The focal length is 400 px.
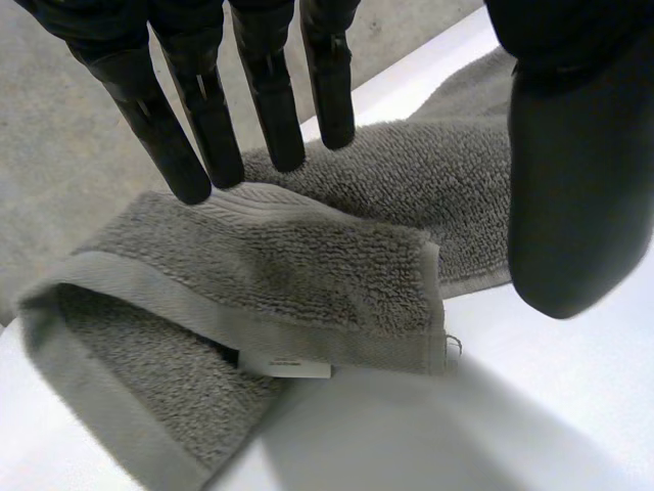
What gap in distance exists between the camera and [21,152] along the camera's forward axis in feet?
1.816

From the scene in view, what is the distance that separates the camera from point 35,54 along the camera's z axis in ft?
1.732

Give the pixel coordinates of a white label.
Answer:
[287, 363]

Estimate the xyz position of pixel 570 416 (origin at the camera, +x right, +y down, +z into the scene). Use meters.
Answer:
(0.091, 0.063, 0.149)

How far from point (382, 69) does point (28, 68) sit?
553 mm

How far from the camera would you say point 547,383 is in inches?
6.34

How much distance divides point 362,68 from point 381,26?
81mm

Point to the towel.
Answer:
(287, 265)

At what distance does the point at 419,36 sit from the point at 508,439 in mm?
778

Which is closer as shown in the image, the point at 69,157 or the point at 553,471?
the point at 553,471

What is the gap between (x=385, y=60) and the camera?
743 millimetres

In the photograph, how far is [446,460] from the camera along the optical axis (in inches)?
6.07

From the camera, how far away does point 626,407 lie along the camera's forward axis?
0.144m

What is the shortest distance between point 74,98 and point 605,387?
672 millimetres

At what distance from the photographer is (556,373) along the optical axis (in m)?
0.162

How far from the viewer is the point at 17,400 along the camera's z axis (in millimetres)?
363

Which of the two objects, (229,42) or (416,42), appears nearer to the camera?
(229,42)

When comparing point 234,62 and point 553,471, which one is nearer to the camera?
point 553,471

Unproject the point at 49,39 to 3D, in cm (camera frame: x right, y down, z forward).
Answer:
(-37.1, -28.0, 53.0)
